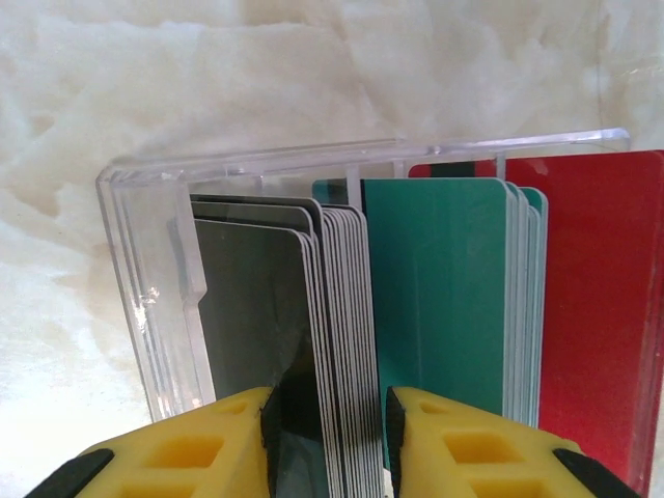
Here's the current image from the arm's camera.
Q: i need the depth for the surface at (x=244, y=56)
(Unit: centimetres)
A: 11.7 centimetres
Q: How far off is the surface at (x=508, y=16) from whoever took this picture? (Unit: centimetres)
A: 15.0 centimetres
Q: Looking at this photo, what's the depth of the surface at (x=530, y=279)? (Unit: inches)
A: 3.2 inches
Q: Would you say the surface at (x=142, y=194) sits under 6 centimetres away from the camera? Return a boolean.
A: False
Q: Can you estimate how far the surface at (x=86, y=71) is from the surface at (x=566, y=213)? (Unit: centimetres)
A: 12.2 centimetres
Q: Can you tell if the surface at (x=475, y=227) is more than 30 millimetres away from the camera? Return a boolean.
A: True
